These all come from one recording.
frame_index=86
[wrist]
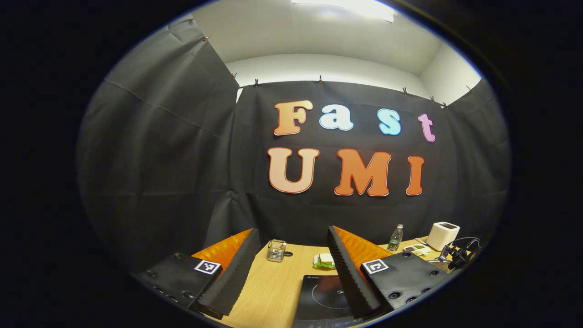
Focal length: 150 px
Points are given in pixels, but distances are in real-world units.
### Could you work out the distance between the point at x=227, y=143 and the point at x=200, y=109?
Measured in 3D, the distance from the point at x=227, y=143 to the point at x=200, y=109 is 34.1cm.

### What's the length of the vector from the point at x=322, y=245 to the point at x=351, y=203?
The point at x=351, y=203 lies at a distance from the point at x=322, y=245 of about 36.2cm.

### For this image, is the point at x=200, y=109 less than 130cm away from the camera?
Yep

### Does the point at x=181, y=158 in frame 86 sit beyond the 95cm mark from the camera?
Nope

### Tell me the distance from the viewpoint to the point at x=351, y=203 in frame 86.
The distance between the lens and the point at x=351, y=203 in frame 86 is 77.7cm.

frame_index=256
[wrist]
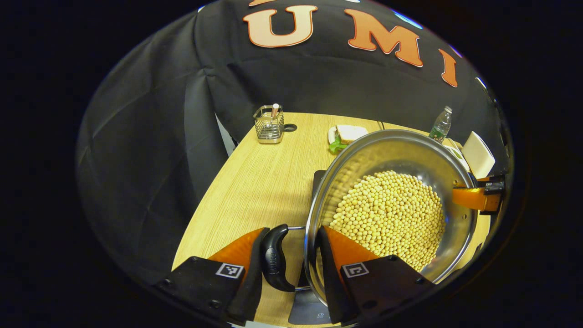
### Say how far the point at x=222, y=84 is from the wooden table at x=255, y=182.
The vector from the point at x=222, y=84 to the wooden table at x=255, y=182 has a length of 57.7cm.

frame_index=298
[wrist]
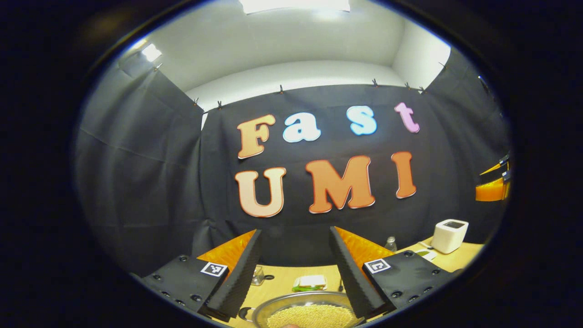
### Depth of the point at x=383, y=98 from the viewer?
From where the picture was taken, the point at x=383, y=98 is about 73.1cm away.

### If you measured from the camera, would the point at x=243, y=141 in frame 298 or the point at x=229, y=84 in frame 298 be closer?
Of the point at x=243, y=141 in frame 298 and the point at x=229, y=84 in frame 298, nearest the camera position is the point at x=243, y=141 in frame 298.

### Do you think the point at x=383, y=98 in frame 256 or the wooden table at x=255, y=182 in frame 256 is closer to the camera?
For the point at x=383, y=98 in frame 256 versus the wooden table at x=255, y=182 in frame 256, closer to the camera is the wooden table at x=255, y=182 in frame 256.

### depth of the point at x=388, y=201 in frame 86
The image puts the point at x=388, y=201 in frame 86 at a depth of 72.3cm.

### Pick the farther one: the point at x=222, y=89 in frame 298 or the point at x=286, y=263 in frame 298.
Between the point at x=222, y=89 in frame 298 and the point at x=286, y=263 in frame 298, the greater distance from the camera belongs to the point at x=222, y=89 in frame 298.

